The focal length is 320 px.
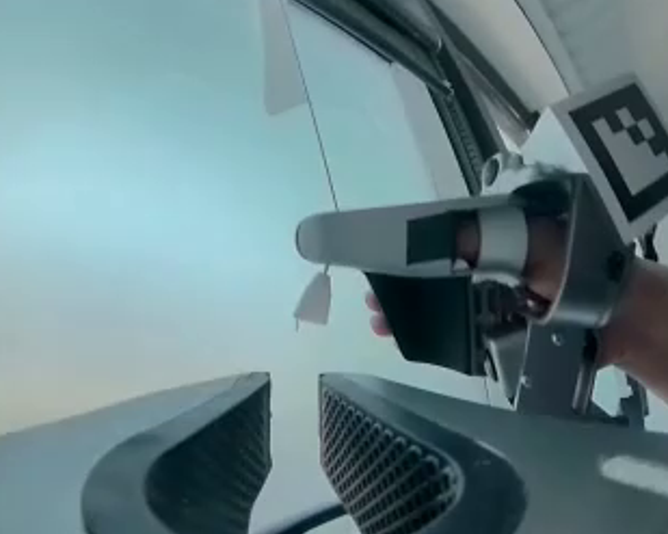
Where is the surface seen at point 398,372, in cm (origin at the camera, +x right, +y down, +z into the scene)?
(6.7, 10.9, 33.5)

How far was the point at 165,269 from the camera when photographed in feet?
0.678

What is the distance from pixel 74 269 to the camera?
0.165m

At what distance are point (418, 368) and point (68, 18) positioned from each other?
50.1 cm

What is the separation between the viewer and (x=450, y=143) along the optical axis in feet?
1.750

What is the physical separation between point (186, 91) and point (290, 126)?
0.401ft

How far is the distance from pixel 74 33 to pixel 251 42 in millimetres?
214

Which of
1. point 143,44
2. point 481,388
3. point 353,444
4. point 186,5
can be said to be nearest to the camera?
point 353,444

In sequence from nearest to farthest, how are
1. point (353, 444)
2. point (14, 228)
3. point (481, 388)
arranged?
point (353, 444) → point (14, 228) → point (481, 388)

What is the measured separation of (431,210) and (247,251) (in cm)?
16.4

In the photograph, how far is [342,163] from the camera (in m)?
0.381

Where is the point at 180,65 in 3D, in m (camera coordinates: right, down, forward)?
(-0.148, -0.195, 0.256)

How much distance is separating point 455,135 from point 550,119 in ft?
1.491

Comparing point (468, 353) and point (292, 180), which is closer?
point (468, 353)

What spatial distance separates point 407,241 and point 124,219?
0.603 feet

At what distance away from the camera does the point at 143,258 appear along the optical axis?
19.8 centimetres

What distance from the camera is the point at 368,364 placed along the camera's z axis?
1.017 feet

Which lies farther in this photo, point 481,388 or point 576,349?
point 481,388

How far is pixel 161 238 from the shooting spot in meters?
0.210

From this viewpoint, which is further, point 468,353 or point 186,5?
point 186,5

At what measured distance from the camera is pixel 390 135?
496 millimetres

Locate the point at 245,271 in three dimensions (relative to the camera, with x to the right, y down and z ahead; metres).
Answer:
(-0.069, 0.004, 0.250)

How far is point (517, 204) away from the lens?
13.7 centimetres
